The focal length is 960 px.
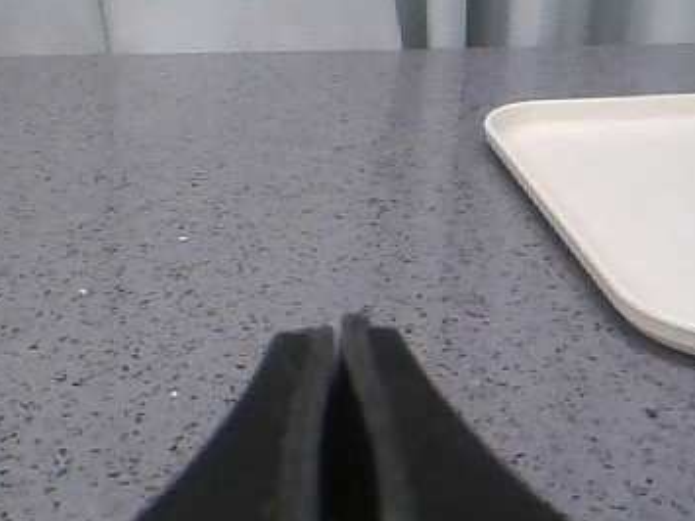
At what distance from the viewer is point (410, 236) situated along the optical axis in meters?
0.36

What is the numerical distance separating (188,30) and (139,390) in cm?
37.0

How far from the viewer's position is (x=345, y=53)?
0.60 meters

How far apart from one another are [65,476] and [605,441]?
0.445 ft

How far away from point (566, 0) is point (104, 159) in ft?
1.13

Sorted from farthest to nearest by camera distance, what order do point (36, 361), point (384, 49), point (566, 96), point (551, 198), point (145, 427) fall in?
point (384, 49) → point (566, 96) → point (551, 198) → point (36, 361) → point (145, 427)

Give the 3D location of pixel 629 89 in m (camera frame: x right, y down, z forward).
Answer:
(0.158, -0.096, 0.534)

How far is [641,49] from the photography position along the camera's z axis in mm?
609

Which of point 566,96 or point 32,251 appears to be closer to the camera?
point 32,251

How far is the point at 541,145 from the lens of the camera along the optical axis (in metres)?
0.44

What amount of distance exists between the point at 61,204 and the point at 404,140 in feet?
0.53

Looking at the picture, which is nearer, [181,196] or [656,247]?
[656,247]

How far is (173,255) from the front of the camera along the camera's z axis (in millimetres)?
345

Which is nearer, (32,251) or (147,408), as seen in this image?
(147,408)

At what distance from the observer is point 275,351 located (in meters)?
0.11

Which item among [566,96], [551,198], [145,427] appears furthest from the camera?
[566,96]

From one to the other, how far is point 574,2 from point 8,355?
46.7 cm

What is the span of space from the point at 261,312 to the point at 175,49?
1.095 feet

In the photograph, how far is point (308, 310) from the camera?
311 millimetres

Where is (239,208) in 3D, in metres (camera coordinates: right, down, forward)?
(-0.043, -0.021, 0.382)

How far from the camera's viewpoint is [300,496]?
0.08m

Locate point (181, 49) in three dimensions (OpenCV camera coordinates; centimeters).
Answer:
(-10.5, -13.3, 59.7)

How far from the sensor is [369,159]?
1.416ft
